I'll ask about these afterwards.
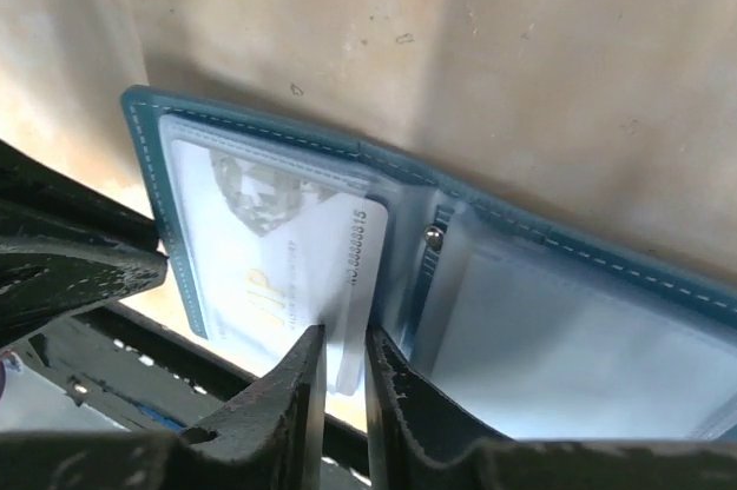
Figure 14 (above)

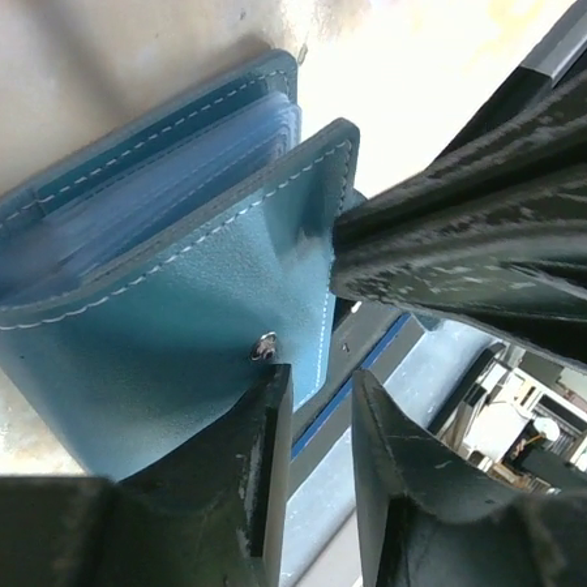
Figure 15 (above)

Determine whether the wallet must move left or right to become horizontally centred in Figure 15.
right
